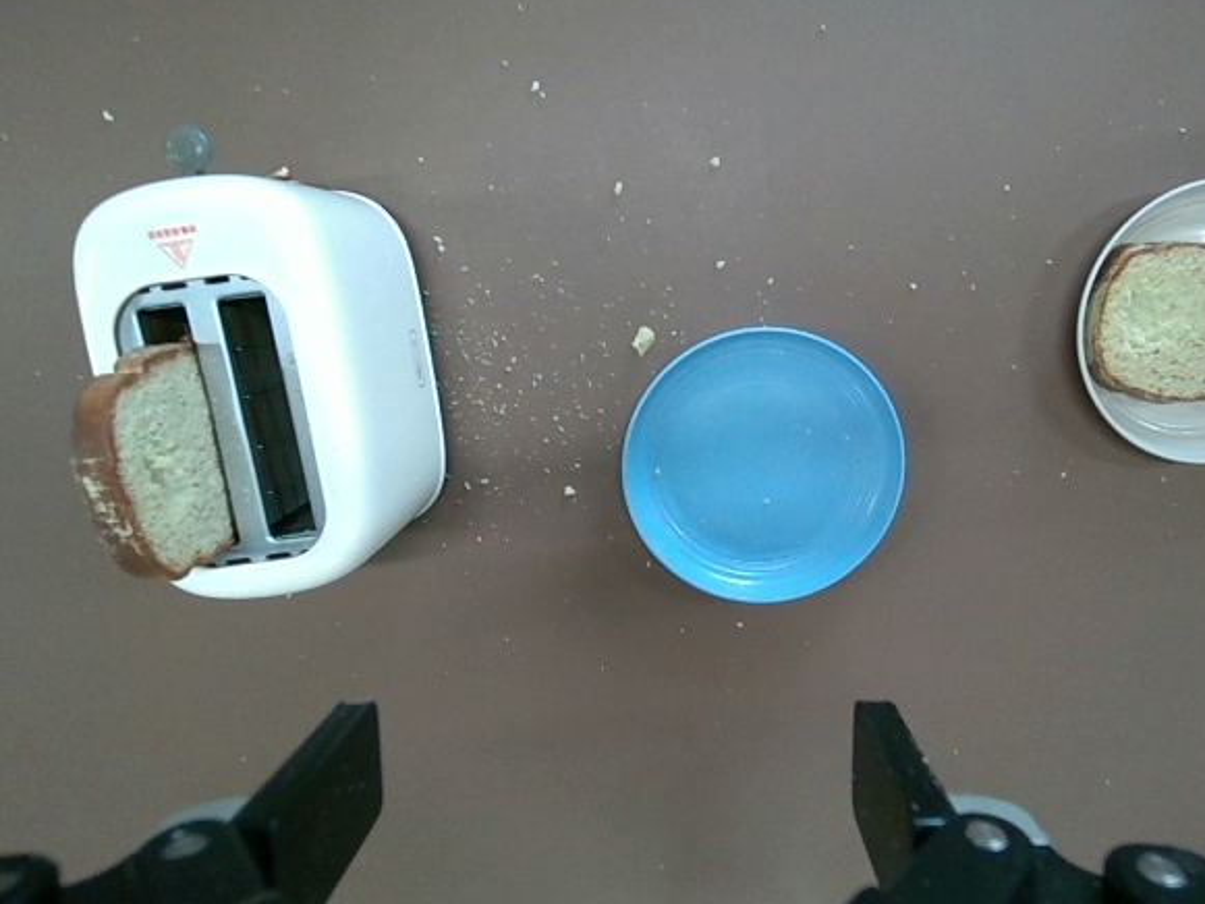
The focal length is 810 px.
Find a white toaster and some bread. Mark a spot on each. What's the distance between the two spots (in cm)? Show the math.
White toaster: pixel (287, 276), depth ≈ 39.9 cm
Bread: pixel (146, 438), depth ≈ 36.5 cm
Offset in the image plane ≈ 9.4 cm
Depth offset = 39.9 − 36.5 = 3.4 cm
Total distance = √(offset in the image plane² + depth offset²) = √(9.4² + 3.4²) = 10.0 cm
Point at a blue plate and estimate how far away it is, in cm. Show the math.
Pixel: (762, 453)
Edge pixels: (623, 465), (903, 465)
Apparent span = 903 − 623 = 280 px
Actual span ≈ 19.8 cm
Distance from the camera = focal length × actual span ÷ apparent span = 810 × 19.8 ÷ 280 = 57.3 cm
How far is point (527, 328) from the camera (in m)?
0.566
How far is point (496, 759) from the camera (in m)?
0.623
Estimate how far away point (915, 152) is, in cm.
55.0
